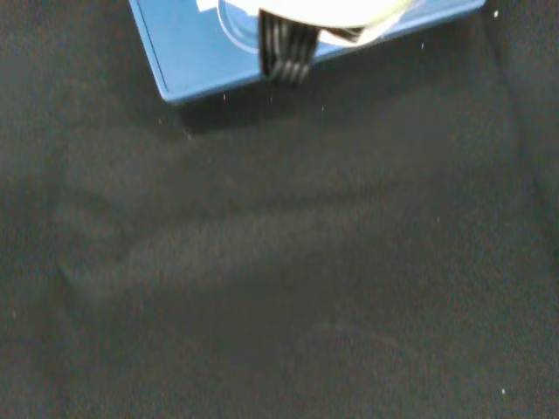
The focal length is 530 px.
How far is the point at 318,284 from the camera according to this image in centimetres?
24.8

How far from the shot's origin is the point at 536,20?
0.895 feet

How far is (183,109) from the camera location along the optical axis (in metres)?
0.275

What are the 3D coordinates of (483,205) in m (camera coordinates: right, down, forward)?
(0.095, -0.002, 0.253)

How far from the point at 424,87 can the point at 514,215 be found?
75 millimetres

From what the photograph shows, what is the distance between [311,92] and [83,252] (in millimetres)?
138

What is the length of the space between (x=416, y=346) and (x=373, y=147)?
0.315 ft

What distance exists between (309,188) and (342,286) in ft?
0.164

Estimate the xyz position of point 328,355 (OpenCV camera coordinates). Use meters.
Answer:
(0.021, 0.065, 0.240)

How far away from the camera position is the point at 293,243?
0.833ft

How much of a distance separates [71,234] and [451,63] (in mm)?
206

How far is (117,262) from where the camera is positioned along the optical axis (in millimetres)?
258

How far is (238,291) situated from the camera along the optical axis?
0.250 meters

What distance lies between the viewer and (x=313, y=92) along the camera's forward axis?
27.1 centimetres

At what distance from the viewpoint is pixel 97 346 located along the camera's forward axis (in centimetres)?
24.9

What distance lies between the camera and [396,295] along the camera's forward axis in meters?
0.245

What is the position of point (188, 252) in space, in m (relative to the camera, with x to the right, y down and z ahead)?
(-0.045, 0.020, 0.256)

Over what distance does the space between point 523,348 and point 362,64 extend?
6.06 inches
